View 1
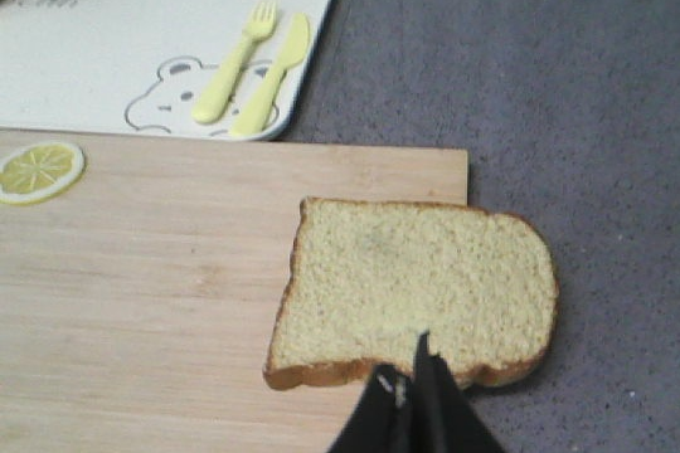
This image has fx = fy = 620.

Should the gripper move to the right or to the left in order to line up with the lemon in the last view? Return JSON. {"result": "left"}
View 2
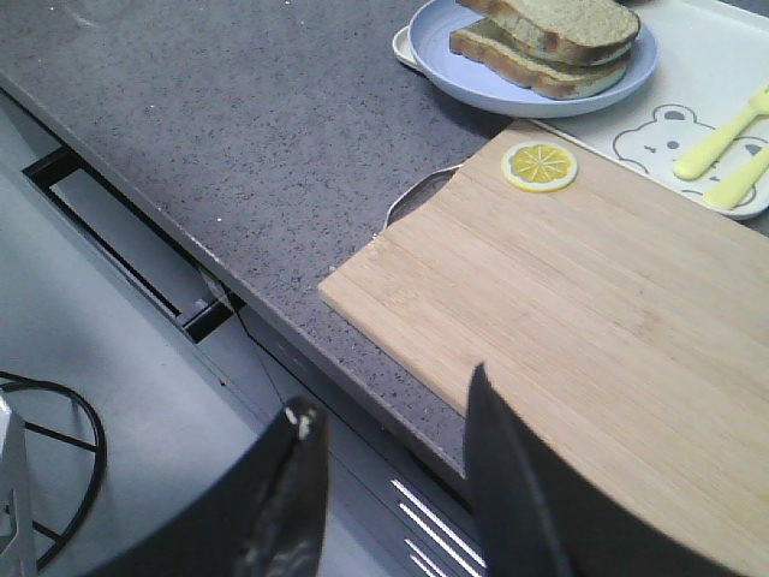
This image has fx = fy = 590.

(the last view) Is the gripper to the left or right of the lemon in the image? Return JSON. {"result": "left"}
